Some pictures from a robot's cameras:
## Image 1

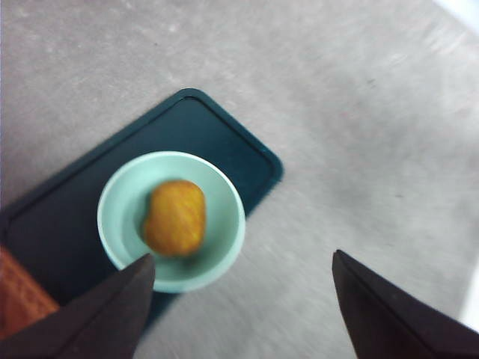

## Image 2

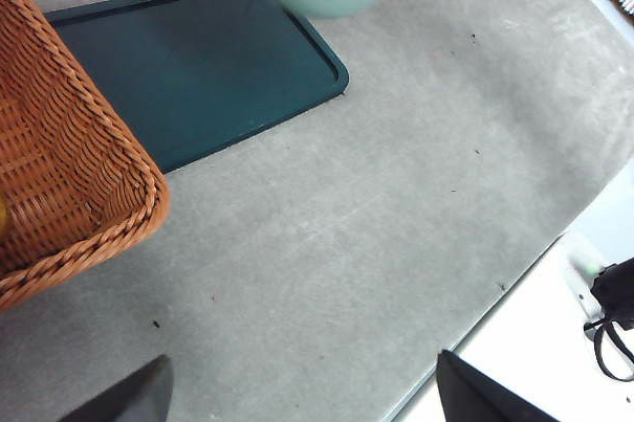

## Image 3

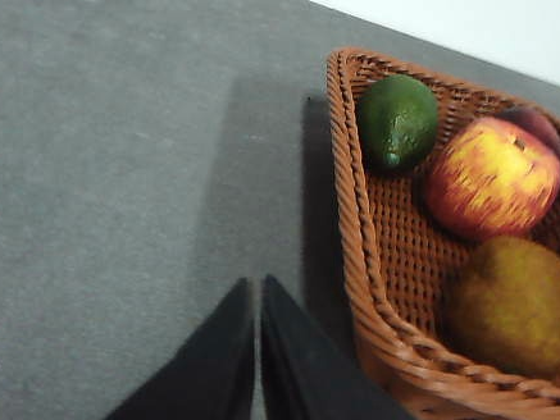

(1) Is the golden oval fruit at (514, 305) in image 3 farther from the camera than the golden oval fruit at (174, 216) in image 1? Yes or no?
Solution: no
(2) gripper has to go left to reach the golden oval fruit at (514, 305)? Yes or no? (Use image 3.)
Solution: no
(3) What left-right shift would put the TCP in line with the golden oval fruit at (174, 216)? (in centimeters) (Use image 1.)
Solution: left: 6.4 cm
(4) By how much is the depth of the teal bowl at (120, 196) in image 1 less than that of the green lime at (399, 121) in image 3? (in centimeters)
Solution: 6.5 cm
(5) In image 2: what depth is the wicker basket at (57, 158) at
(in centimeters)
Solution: 32.9 cm
